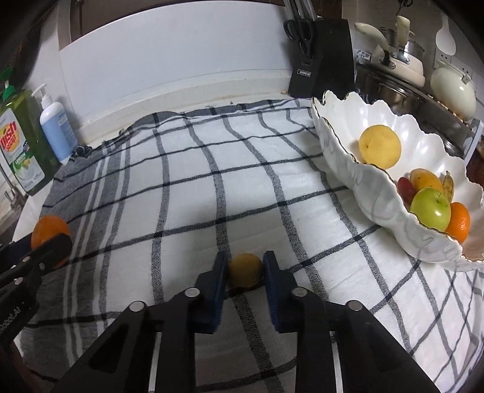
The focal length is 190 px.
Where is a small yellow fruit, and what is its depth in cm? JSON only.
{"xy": [245, 270], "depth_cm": 11.0}
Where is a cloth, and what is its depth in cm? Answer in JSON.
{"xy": [212, 187], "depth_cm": 18.0}
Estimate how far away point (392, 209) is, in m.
0.088
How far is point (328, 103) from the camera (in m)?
0.192
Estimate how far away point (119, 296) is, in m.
0.108
